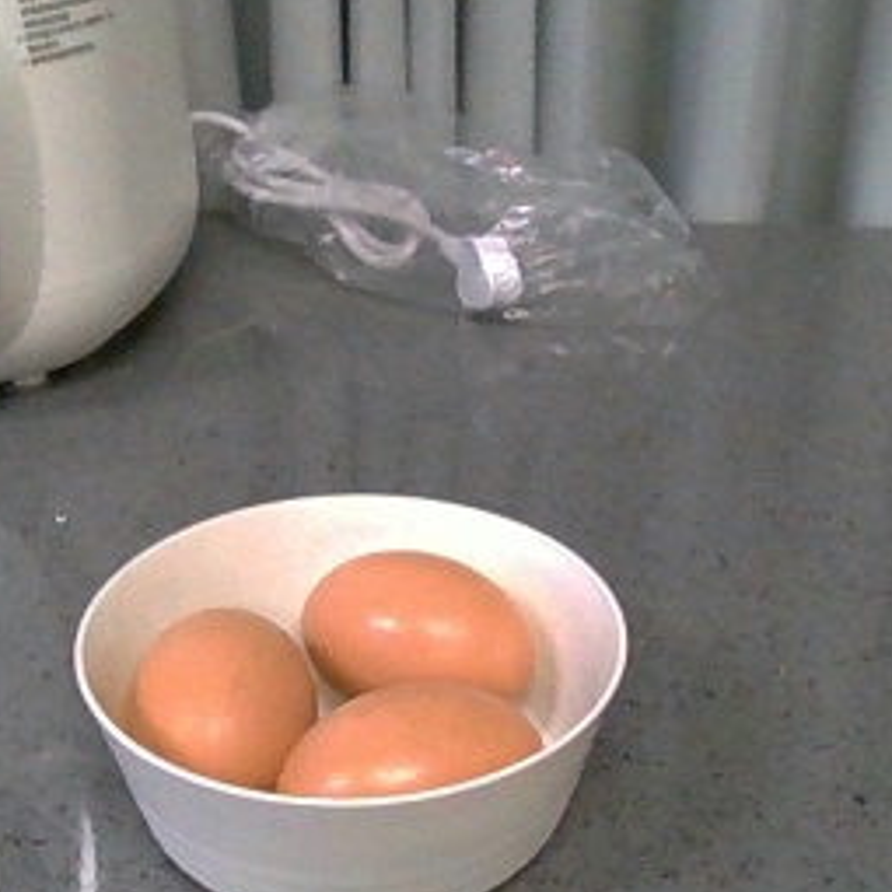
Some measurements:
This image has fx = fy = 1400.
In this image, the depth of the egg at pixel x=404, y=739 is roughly 0.276 m.
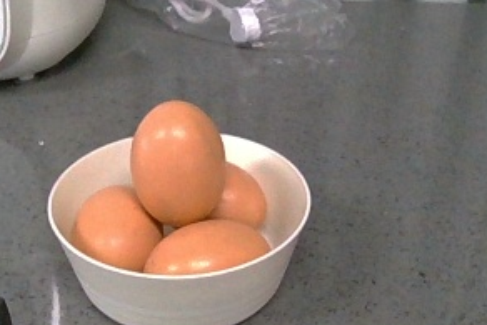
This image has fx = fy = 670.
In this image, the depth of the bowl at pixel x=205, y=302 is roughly 0.269 m.
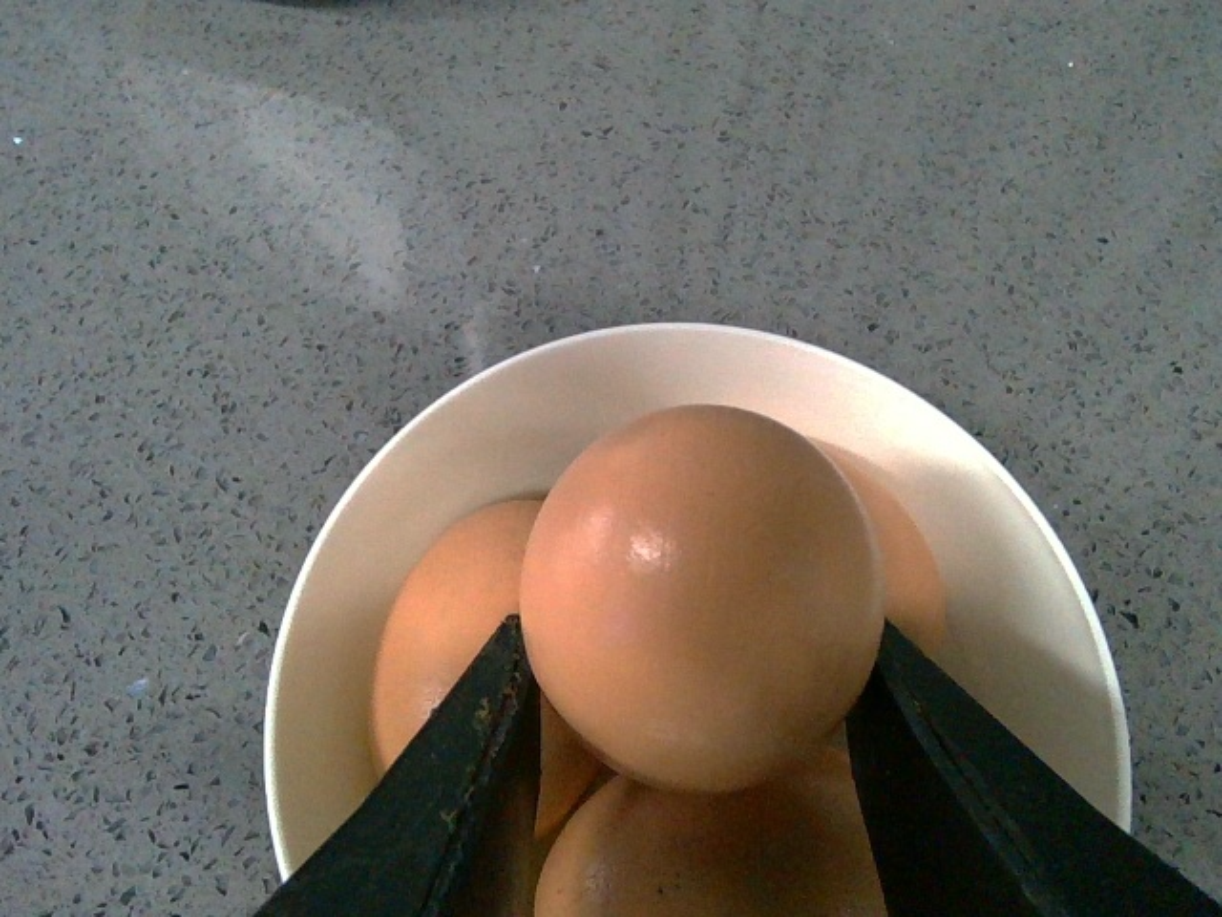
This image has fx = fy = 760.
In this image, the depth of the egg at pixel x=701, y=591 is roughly 0.072 m.
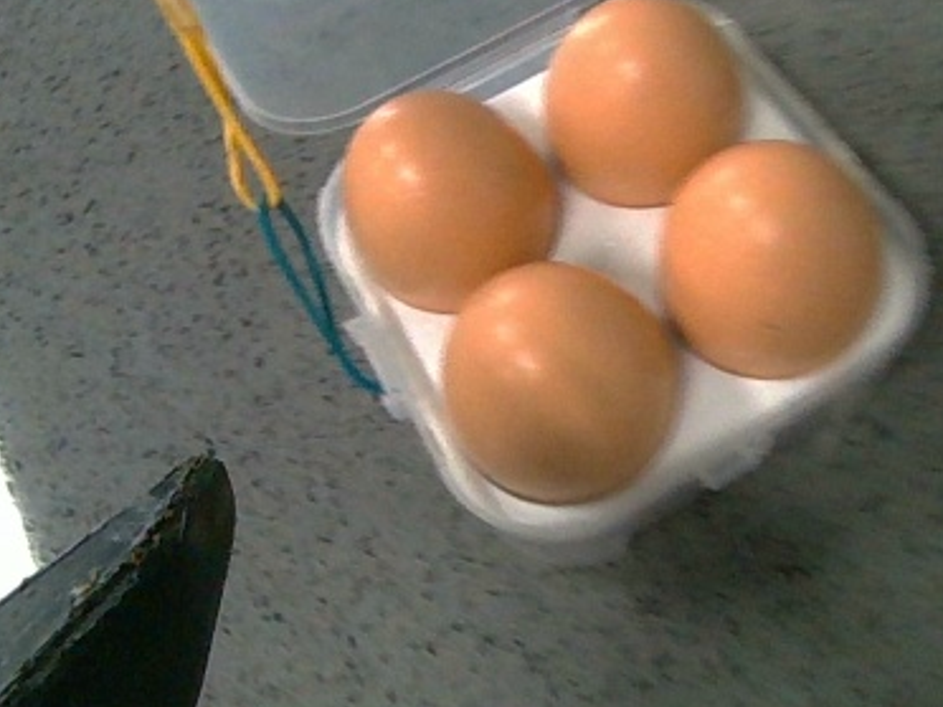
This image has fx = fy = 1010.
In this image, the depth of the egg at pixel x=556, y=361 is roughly 0.167 m.
